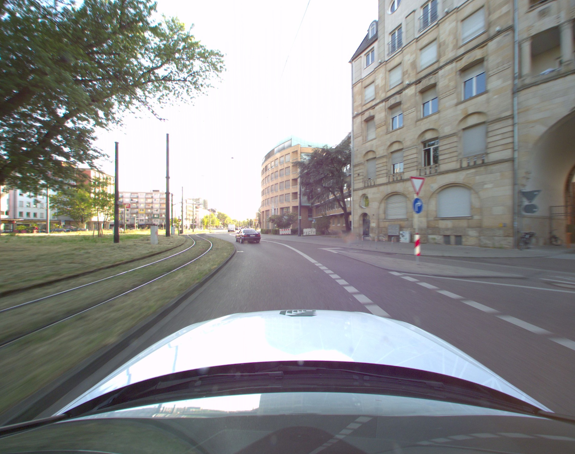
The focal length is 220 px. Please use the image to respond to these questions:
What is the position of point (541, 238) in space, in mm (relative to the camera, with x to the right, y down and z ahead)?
(18029, 832, 15181)

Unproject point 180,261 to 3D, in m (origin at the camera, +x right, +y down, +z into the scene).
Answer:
(-4.59, 1.46, 9.71)

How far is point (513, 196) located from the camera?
13.2 meters

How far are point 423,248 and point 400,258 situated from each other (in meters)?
6.28

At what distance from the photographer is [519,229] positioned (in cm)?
1306

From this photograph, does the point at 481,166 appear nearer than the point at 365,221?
Yes

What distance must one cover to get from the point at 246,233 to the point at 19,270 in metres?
14.8

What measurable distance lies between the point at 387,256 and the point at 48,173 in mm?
16185

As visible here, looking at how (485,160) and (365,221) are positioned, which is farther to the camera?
(365,221)

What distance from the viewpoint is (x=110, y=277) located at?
21.7 ft

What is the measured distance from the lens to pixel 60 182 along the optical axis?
38.8 ft

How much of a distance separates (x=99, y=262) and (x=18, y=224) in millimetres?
88234

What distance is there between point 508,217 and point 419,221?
5510 mm

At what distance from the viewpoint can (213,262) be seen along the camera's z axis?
902cm

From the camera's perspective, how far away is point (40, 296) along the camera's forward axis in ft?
16.4

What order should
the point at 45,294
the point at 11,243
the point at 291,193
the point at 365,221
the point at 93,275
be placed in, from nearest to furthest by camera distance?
the point at 45,294 < the point at 93,275 < the point at 11,243 < the point at 365,221 < the point at 291,193

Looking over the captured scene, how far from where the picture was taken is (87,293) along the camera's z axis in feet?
16.8

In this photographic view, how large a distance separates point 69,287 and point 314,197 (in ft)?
81.5

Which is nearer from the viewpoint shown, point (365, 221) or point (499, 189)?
point (499, 189)

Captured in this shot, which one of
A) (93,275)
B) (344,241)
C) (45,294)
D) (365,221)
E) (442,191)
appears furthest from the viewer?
(365,221)

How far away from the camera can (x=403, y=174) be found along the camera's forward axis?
1933 cm

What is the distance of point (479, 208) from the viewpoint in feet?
48.3

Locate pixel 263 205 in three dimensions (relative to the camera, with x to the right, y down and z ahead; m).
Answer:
(-8.02, -7.19, 74.81)
